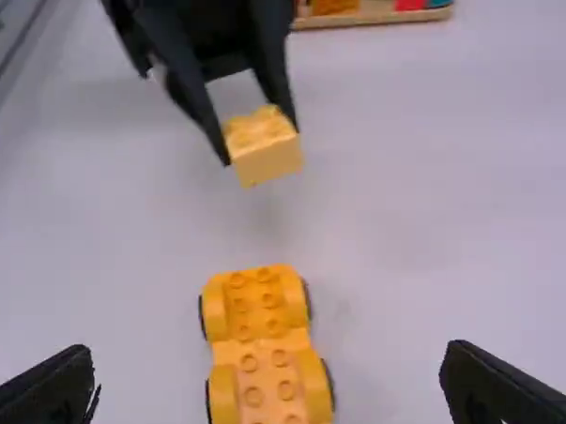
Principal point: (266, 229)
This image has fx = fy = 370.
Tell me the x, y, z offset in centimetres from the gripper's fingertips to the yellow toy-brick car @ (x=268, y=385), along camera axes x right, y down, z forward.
(0.0, 4.0, 8.2)

